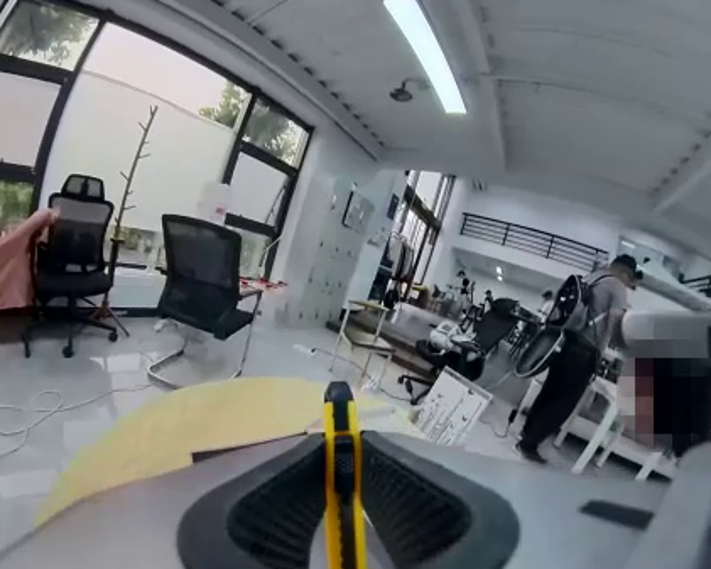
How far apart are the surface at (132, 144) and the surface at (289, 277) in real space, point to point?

Around 2.21 meters.

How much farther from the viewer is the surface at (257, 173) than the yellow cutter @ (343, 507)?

2.79 meters more distance.

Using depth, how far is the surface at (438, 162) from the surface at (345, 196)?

~1.57 meters

